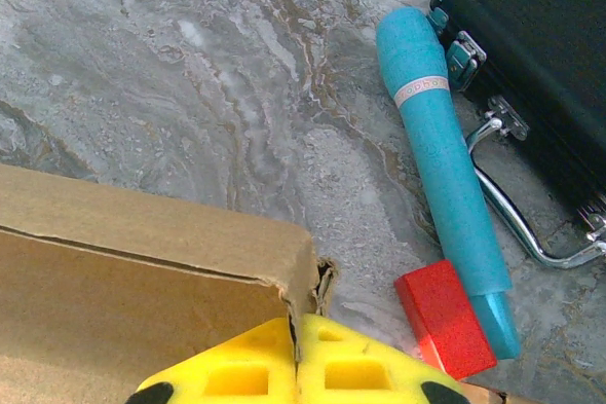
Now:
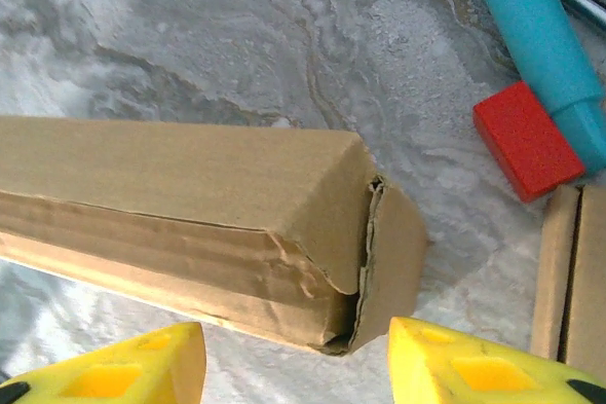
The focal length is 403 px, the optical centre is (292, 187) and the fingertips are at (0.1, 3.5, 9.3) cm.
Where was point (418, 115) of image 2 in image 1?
[341, 262]
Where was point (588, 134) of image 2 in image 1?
[499, 326]
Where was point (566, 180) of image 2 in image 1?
[480, 371]
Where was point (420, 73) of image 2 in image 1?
[347, 217]
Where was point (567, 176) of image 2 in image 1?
[482, 367]
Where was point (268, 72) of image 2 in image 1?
[182, 172]
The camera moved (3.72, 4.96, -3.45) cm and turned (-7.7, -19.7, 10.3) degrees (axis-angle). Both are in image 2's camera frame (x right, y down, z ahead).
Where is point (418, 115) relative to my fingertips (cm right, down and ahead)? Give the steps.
Match in image 1: (341, 262)
Lens distortion: small
With the camera's turn undone = (341, 262) rotated by (7.7, 19.7, -10.3) degrees = (501, 188)
Parallax in x = 501 - 418 = 83 px
Pixels from centre = 501 - 292 = 209 px
Depth = (focal length * move right - pixels from centre * move ahead) / parallax = (403 * 3.72 - 209 * (-3.45)) / 83 = (1499.16 - (-721.05)) / 83 = 2220.21 / 83 = 26.7 cm
Right of the camera = (x - centre x) * depth / focal length = (418 - 292) * 26.7 / 403 = 8.3 cm
Down from the camera = (y - centre y) * depth / focal length = (115 - 187) * 26.7 / 403 = -4.8 cm
From the fingertips = (right, down, depth) - fingertips = (8.3, -4.8, 26.7) - (0.1, 3.5, 9.3) = (8.2, -8.3, 17.4) cm
Between the fingers? no
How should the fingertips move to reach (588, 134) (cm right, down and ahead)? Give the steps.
Match in image 1: (499, 326)
Lens distortion: small
With the camera's turn undone = (499, 326) rotated by (7.7, 19.7, -10.3) degrees = (734, 237)
Parallax in x = 734 - 588 = 146 px
Pixels from centre = 734 - 292 = 442 px
Depth = (focal length * move right - pixels from centre * move ahead) / parallax = (403 * 3.72 - 442 * (-3.45)) / 146 = (1499.16 - (-1524.9)) / 146 = 3024.06 / 146 = 20.7 cm
Right of the camera ~ 15.4 cm
Down from the camera ~ -2.8 cm
From the fingertips = (right, down, depth) - fingertips = (15.4, -2.8, 20.7) - (0.1, 3.5, 9.3) = (15.3, -6.3, 11.4) cm
Between the fingers? no
